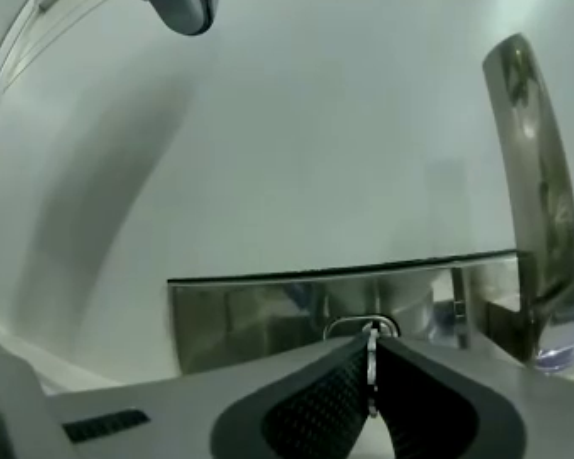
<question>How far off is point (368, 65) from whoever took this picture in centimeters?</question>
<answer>15.5 cm</answer>
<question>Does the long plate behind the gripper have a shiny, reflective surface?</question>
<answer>Yes, the long plate has a shiny, reflective surface.</answer>
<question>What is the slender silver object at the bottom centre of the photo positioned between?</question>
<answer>The two black fingers</answer>
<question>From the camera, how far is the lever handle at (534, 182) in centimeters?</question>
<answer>5.9 cm</answer>
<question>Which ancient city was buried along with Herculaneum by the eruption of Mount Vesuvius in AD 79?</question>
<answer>Pompeii</answer>
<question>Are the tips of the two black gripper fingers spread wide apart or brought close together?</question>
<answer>The tips of the gripper fingers are brought close together.</answer>
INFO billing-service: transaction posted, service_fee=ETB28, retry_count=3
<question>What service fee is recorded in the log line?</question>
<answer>ETB28</answer>
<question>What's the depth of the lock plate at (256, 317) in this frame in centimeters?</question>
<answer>15.4 cm</answer>
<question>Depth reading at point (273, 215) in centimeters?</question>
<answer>16.5 cm</answer>
